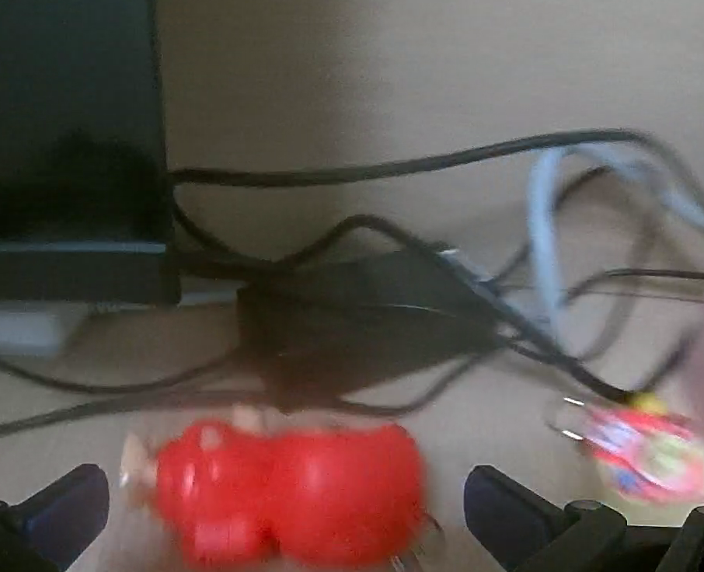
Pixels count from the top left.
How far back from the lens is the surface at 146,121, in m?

0.121 m

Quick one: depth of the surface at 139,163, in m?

0.126 m

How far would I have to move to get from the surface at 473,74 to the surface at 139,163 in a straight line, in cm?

17.1 cm

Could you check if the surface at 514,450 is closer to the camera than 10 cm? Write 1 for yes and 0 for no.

0

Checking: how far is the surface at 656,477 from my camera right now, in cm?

17.7 cm

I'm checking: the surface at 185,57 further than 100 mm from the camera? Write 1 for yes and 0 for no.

1

